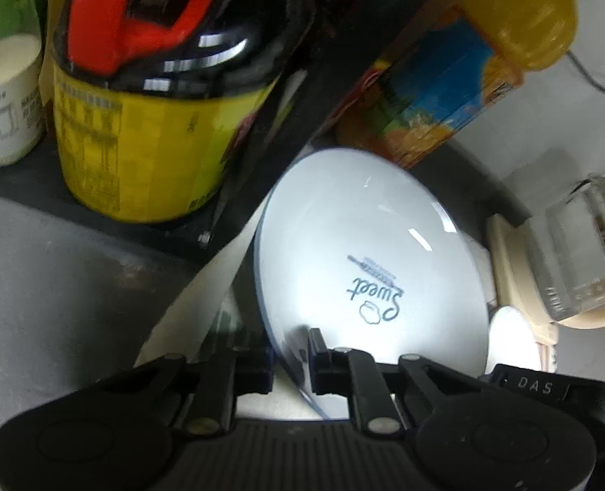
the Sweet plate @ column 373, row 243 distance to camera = 21.7 centimeters.
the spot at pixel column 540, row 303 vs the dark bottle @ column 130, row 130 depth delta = 20.7 centimeters.
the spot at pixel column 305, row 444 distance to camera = 5.4 centimeters.
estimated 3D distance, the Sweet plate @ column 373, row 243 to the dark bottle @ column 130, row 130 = 17.5 centimeters.
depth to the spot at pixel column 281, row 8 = 6.7 centimeters.
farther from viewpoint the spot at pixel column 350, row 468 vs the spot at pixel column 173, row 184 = The spot at pixel column 173, row 184.
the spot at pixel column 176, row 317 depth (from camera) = 12.1 centimeters.
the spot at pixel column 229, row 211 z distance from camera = 11.9 centimeters.
